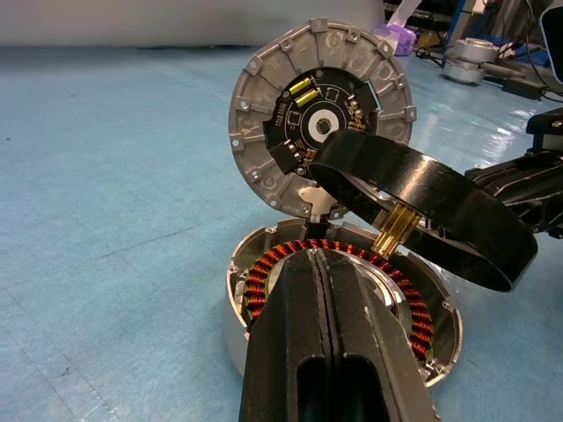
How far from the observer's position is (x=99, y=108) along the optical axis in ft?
1.07

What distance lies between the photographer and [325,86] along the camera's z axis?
161 millimetres

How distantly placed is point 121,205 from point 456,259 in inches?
7.36

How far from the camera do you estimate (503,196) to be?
13.9 cm

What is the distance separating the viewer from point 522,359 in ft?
0.55

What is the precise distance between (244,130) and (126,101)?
258 mm

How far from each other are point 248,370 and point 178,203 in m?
0.17

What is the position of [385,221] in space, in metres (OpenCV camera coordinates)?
(0.039, 0.002, 0.131)

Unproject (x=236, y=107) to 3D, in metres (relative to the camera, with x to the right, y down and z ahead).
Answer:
(-0.020, -0.047, 0.150)

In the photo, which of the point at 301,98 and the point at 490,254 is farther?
the point at 301,98

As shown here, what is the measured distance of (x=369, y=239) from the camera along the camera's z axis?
174mm

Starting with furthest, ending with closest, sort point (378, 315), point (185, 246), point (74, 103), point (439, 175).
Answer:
point (74, 103), point (185, 246), point (439, 175), point (378, 315)

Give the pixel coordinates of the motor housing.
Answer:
(256, 303)

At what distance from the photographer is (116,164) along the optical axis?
250 mm

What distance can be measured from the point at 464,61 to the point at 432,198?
82.2 cm

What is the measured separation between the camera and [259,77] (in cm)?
15.0

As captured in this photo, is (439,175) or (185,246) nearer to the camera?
(439,175)

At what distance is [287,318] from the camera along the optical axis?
0.222 feet
